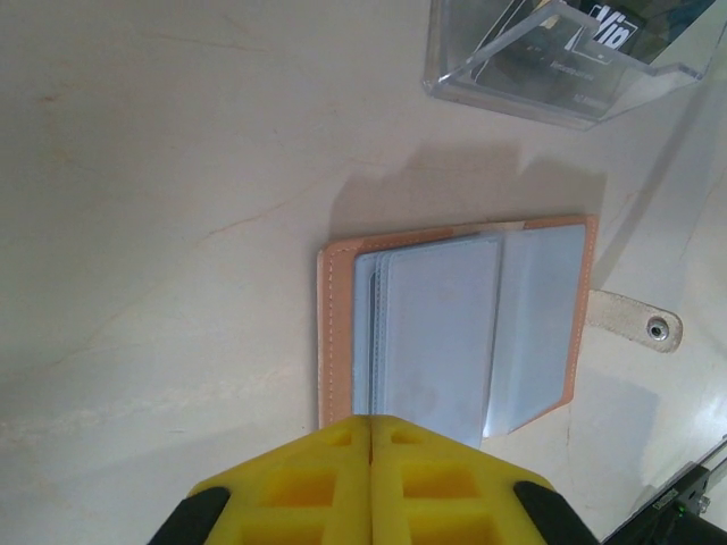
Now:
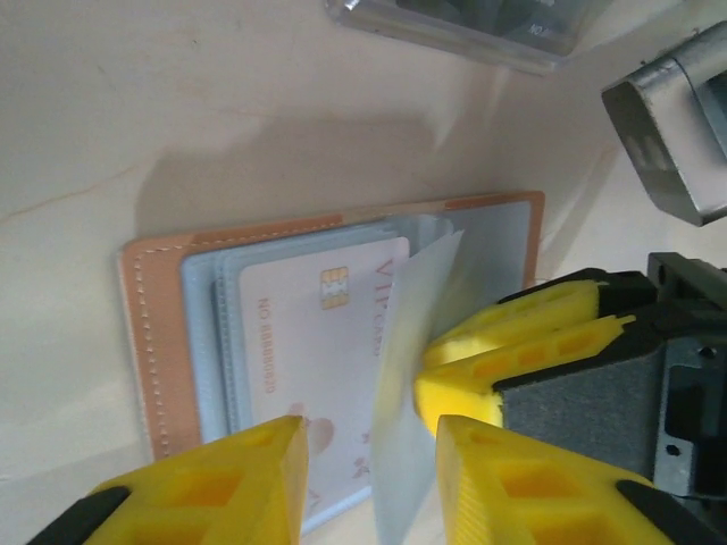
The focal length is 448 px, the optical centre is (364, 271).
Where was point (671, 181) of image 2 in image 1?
moved
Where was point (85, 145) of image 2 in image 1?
[265, 186]
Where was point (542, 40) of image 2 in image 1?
[582, 105]
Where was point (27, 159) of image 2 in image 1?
[231, 195]
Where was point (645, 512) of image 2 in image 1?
on the gripper
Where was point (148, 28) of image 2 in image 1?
[311, 105]
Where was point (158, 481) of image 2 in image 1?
on the gripper
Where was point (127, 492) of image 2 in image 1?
on the gripper
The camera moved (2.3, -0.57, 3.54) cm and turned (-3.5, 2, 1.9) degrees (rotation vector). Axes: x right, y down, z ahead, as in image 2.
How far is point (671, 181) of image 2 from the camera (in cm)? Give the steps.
Same point in image 1: it moved, so can't triangulate
Depth by eye ≈ 11.7 cm
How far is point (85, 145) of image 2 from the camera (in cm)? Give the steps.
Same point in image 1: (265, 186)
Lens distortion: small
Corrected for the turn = (265, 186) rotated by (3.5, -2, -1.9) degrees = (244, 160)
Shift in x = 244 − 85 = 159 px
Pixels from centre = 244 − 364 = -120 px
Depth = (focal length × move right − pixels from centre × move ahead) / shift = (448 × 2.3 − (-120) × 3.54) / 159 = (1030.4 − (-424.8)) / 159 = 1455.2 / 159 = 9.2 cm
